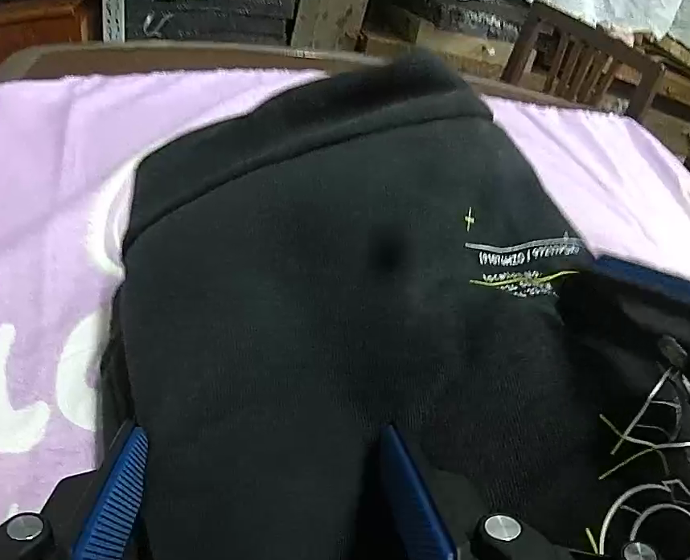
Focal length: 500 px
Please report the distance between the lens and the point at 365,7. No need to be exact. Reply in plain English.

From where the picture was taken, the point at 365,7 is about 1054 mm away.

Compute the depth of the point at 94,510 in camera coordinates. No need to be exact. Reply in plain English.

Measured from the camera, the point at 94,510 is 73 mm away.

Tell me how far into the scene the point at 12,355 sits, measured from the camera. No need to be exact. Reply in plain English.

From the lens, the point at 12,355 is about 171 mm away.

